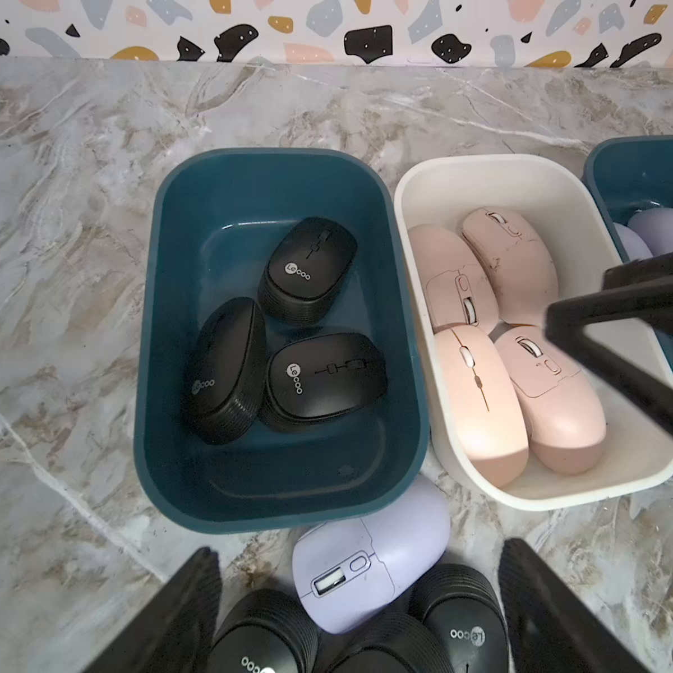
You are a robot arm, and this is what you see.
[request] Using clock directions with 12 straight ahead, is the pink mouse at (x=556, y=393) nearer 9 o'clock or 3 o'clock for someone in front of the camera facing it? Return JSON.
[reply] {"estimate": "9 o'clock"}
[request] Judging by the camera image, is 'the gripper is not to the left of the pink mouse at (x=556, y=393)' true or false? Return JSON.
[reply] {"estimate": "false"}
